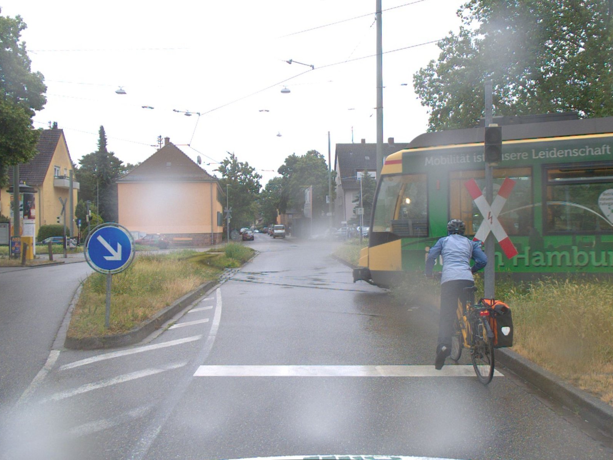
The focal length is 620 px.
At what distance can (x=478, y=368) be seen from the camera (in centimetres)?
606

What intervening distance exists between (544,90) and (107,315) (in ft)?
98.3

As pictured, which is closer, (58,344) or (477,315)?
(477,315)

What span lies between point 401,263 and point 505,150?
117 inches

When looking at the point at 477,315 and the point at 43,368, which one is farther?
the point at 43,368

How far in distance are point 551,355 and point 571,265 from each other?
515 cm

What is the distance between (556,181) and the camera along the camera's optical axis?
11.3 meters

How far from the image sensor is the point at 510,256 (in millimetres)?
9735

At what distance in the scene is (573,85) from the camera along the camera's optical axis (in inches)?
1180

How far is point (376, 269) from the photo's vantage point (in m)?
13.1

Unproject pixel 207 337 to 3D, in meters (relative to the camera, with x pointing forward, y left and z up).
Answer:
(8.70, 1.39, -1.43)

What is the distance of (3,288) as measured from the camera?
814 centimetres

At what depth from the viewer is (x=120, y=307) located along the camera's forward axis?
34.7 ft

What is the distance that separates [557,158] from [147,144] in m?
7.35

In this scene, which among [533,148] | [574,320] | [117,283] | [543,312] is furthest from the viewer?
[117,283]

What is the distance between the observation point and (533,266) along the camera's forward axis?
1150cm

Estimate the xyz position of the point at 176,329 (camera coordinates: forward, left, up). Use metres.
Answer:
(8.80, 1.83, -1.34)

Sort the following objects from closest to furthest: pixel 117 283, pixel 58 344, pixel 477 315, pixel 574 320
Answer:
pixel 477 315, pixel 574 320, pixel 58 344, pixel 117 283

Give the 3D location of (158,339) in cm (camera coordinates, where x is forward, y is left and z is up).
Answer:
(862, 205, -144)

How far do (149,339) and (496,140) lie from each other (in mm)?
7508

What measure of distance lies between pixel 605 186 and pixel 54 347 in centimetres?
936

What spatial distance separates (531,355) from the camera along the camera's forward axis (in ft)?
22.0
